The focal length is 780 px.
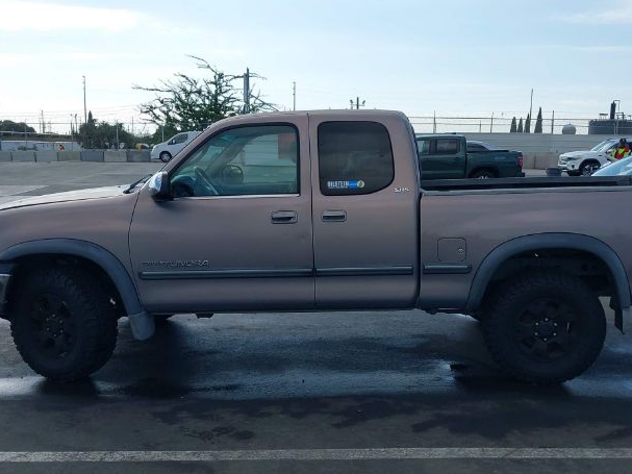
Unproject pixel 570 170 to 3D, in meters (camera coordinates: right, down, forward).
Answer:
(9.27, -2.44, 28.36)

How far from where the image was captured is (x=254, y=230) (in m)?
5.70

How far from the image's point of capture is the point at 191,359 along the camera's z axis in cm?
675

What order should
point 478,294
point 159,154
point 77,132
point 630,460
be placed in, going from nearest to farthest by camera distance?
point 630,460
point 478,294
point 159,154
point 77,132

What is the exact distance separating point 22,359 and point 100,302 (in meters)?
1.21

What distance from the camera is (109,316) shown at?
6020 mm

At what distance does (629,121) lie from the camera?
45021mm

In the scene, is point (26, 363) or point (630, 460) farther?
point (26, 363)

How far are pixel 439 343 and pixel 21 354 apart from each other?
11.6ft

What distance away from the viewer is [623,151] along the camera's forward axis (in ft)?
77.2

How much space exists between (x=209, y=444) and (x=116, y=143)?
54.5 m

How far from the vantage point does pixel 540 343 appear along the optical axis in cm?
578

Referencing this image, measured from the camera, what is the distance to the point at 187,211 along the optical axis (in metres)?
5.74

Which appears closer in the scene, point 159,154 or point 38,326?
point 38,326

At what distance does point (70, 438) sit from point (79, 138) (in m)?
59.9

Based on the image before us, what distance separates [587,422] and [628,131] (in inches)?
1731

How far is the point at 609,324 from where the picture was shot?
7.88 m

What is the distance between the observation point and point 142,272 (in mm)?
5802

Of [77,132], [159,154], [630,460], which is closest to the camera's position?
[630,460]

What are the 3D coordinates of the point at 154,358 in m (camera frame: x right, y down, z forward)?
(-1.39, 1.05, 6.80)

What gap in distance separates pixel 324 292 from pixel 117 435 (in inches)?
68.8

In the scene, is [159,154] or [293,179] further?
[159,154]

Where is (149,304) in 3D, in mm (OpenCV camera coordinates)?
(-1234, 504, 5871)
